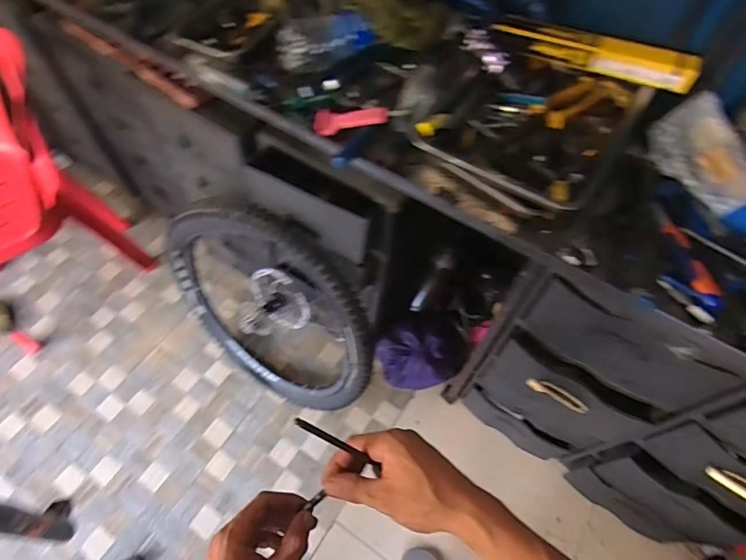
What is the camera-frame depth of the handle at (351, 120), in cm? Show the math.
Opposite edges: (312, 123), (388, 119)
Real size across the line of sight ≈ 13.4 cm
Size in the image = √((388 - 312)² + (123 - 119)²) = 76 px
Focal length ≈ 450 px
Distance from the camera = focal length · real size / size in the image = 450 · 13.4 / 76 = 79.3 cm
